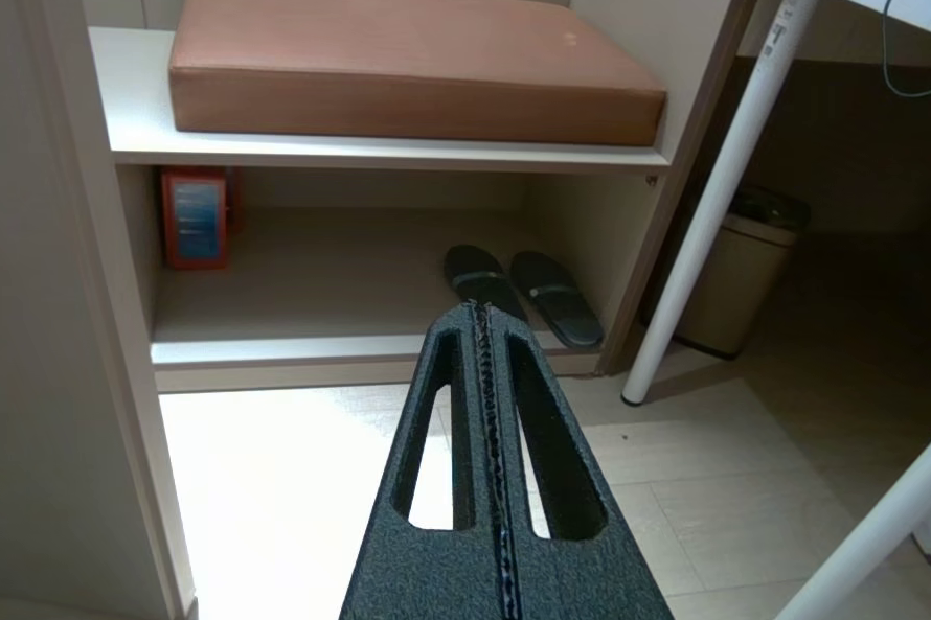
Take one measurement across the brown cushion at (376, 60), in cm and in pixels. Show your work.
Physical size ≈ 67.9 cm
Endpoints: (172, 54), (646, 70)
Size in the image = √((646 − 172)² + (70 − 54)²) = 474 px
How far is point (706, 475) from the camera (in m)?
1.095
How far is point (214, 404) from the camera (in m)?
1.089
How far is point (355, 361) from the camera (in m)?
1.153
